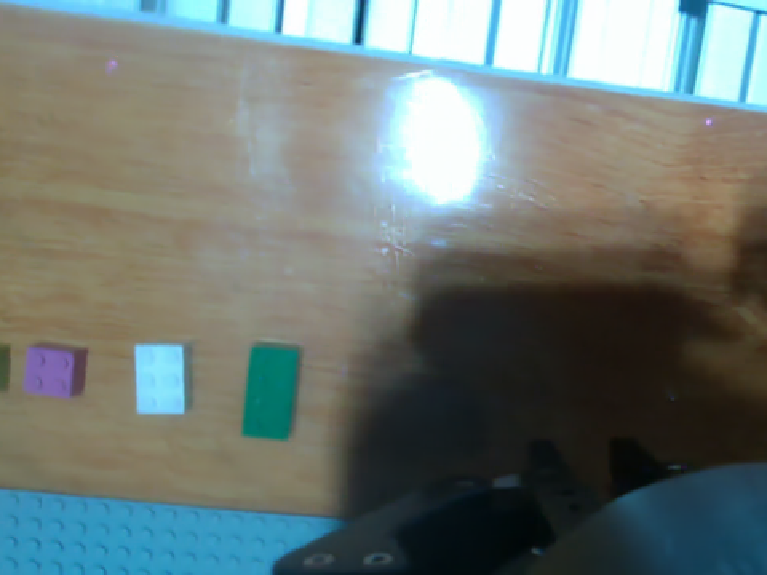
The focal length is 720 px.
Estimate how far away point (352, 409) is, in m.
0.261
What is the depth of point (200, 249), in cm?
25.3
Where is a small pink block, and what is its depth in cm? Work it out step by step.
Pixel: (55, 361)
Opposite edges: (52, 394), (57, 347)
Apparent size = sqrt((57 - 52)**2 + (394 - 347)**2) = 47 px
Physical size ~ 1.6 cm
Distance = focal length * physical size / apparent size = 720 * 1.6 / 47 = 24.5 cm
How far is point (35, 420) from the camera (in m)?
0.258
